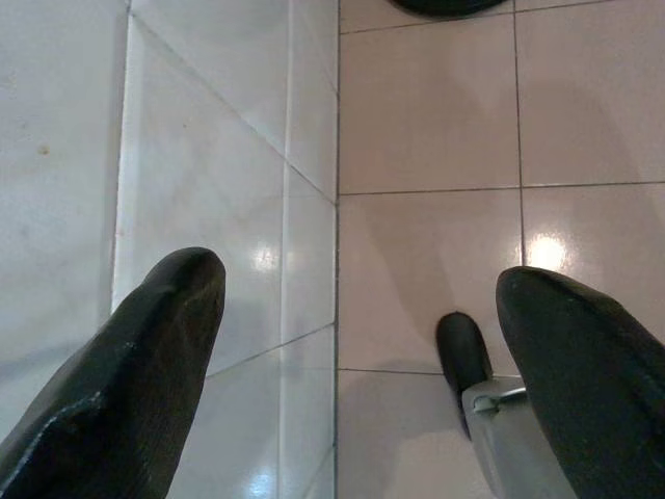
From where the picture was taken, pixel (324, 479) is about 62.0 cm away.
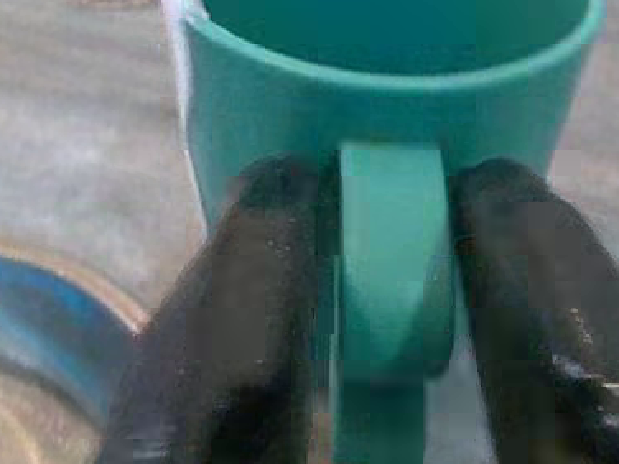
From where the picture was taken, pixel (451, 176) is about 10.3 cm away.
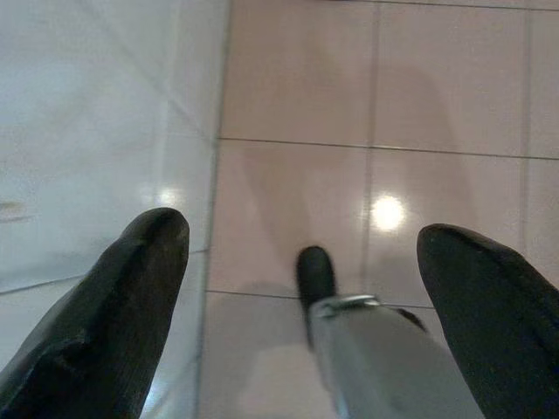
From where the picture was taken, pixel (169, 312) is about 8.9 cm away.
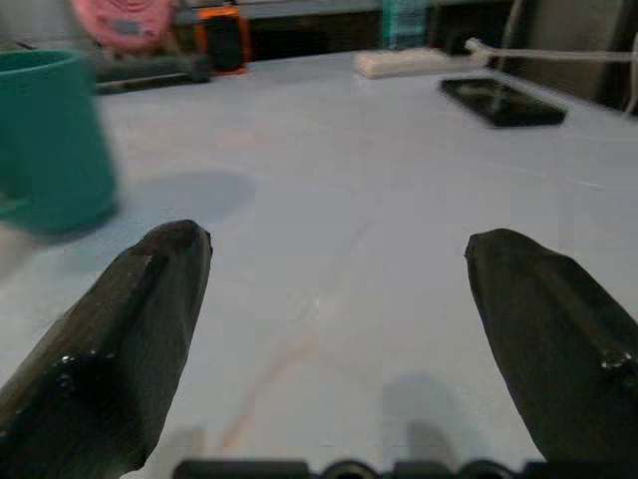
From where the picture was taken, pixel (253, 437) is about 13.9 cm away.
